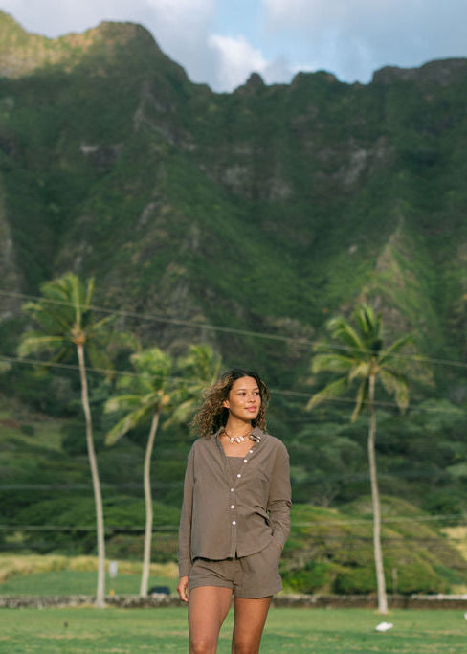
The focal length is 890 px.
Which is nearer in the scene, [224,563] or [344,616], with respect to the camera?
[224,563]

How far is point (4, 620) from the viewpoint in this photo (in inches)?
925

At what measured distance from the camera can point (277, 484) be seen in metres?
5.53

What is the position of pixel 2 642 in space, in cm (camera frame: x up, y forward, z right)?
(-524, 1488, -385)

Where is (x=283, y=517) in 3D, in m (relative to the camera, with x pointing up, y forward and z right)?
(-1.17, 5.47, 0.31)

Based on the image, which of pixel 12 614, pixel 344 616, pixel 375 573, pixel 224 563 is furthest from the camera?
pixel 375 573

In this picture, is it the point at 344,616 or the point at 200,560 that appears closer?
the point at 200,560

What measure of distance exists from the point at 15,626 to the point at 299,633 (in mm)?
6719

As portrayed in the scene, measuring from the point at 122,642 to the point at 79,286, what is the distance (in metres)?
29.3

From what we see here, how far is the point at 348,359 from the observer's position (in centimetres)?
4450

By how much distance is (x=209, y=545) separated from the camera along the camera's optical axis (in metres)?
5.27

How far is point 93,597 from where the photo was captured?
39500 mm

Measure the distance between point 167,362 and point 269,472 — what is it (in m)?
44.4

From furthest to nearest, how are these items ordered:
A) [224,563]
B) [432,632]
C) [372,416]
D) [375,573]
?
[375,573] → [372,416] → [432,632] → [224,563]

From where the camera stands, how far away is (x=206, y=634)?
198 inches

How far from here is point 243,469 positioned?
5.43m

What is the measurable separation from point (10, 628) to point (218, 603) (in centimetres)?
1611

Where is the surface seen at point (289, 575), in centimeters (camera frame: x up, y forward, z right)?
(-1612, 5788, 363)

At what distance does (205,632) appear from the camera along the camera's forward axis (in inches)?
198

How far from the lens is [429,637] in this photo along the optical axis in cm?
2109

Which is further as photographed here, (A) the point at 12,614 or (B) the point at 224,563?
(A) the point at 12,614

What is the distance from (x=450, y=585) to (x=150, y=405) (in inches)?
1190

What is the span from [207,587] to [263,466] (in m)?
0.79
